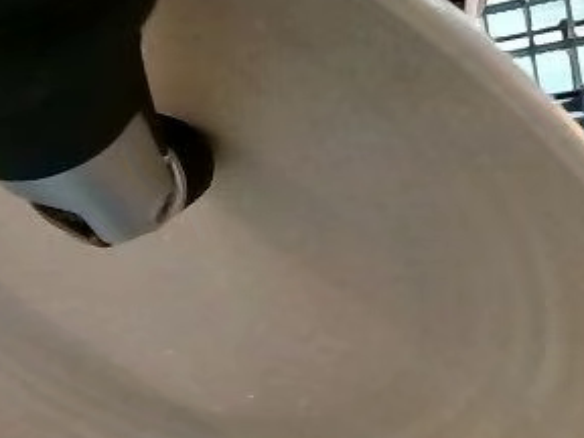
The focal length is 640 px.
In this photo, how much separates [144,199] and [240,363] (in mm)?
93

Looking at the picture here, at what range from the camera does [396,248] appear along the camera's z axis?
0.150 metres

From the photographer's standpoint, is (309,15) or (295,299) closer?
(309,15)

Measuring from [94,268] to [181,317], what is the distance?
29 millimetres

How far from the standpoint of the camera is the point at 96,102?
0.251ft

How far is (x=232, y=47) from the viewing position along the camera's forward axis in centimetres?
11.7

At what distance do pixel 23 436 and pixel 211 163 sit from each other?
142 mm

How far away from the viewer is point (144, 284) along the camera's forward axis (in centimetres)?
18.4

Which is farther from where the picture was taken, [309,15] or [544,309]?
[544,309]

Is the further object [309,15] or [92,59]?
[309,15]

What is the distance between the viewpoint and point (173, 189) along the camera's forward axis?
12.4 centimetres

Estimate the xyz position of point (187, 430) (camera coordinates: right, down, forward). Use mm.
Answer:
(-36, 72, 223)

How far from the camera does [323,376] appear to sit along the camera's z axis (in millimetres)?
187

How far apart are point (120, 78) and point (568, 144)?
0.233 feet

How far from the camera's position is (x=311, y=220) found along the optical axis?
0.155 metres

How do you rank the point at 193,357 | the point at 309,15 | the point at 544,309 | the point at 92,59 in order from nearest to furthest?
the point at 92,59, the point at 309,15, the point at 544,309, the point at 193,357

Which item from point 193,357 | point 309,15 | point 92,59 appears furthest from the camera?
point 193,357

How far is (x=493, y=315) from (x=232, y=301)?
0.068 meters

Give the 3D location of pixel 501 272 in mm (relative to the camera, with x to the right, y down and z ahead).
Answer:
(44, 11, 140)

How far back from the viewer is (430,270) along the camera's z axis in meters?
0.151

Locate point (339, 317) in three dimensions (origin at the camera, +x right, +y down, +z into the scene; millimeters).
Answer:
(12, 26, 173)

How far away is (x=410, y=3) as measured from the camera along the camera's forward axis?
0.093m

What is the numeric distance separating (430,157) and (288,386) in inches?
3.87
